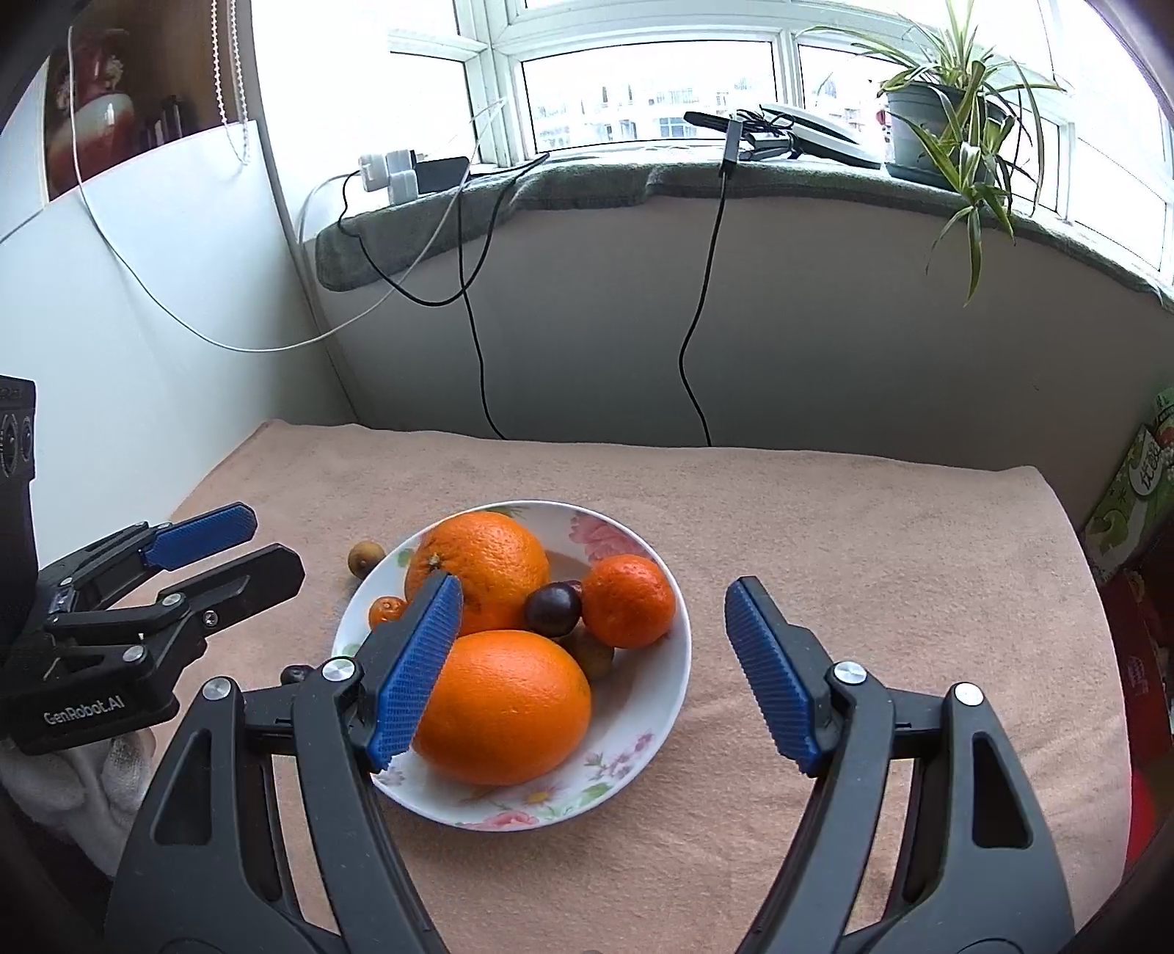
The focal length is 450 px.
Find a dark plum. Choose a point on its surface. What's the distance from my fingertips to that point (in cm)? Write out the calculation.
Where the fingertips would meet: at (593, 588), depth ≈ 12.9 cm
Dark plum: at (552, 606), depth ≈ 18.1 cm
Ahead = object depth − fingertip depth = 18.1 − 12.9 = 5.2 cm
Right of the fingertips ≈ -1.7 cm
Down from the fingertips ≈ 2.3 cm
Distance = √(ahead² + right² + down²) = √(5.2² + (-1.7)² + 2.3²) = 5.9 cm
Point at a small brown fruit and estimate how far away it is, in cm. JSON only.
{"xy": [366, 556], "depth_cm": 25.8}
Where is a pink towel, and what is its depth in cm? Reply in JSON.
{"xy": [881, 556], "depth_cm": 22.6}
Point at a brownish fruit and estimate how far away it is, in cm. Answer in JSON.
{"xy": [594, 653], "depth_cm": 18.5}
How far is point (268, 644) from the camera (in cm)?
23.0
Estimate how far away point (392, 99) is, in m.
0.529
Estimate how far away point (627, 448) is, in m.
0.335
